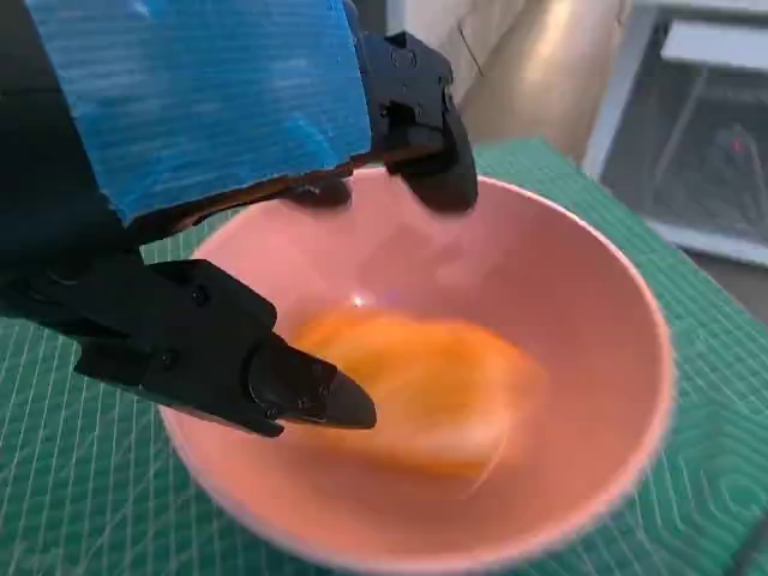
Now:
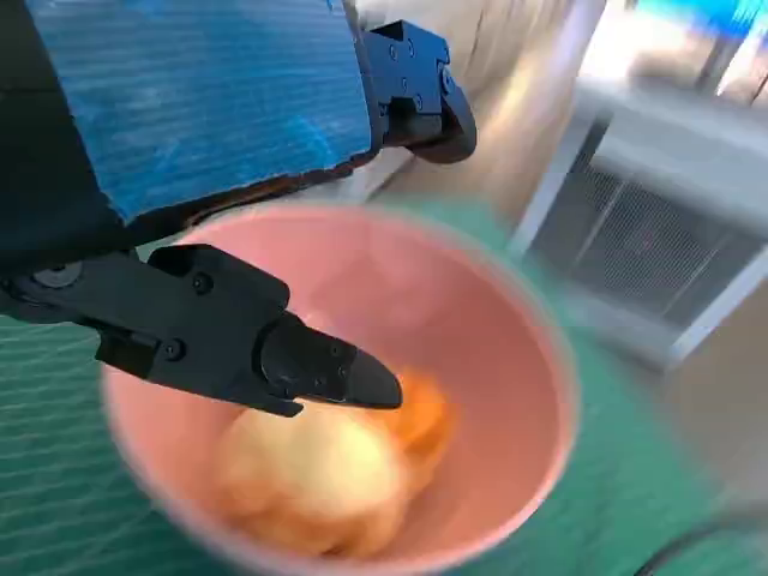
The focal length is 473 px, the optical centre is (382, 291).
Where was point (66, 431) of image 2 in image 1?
hidden
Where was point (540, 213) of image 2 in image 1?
[608, 134]
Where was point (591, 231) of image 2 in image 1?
[669, 142]
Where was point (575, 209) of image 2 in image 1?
[647, 122]
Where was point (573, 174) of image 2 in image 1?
[639, 83]
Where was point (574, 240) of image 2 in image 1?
[651, 157]
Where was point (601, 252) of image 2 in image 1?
[686, 163]
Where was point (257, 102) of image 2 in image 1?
on the gripper
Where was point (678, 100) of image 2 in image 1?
out of view
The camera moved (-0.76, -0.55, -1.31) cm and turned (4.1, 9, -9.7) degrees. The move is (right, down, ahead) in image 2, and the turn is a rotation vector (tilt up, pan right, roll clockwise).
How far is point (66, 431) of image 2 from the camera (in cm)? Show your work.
Match in image 1: hidden, so can't triangulate
Depth by eye ≈ 24.2 cm
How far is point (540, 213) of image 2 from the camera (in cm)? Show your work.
Match in image 1: (608, 134)
Lens distortion: small
Without the rotation = (608, 134) rotated by (-4.1, -9, 9.7) degrees = (538, 210)
Shift in y = 210 − 213 = -3 px, too small to triangulate
Depth by eye ≈ 114.6 cm
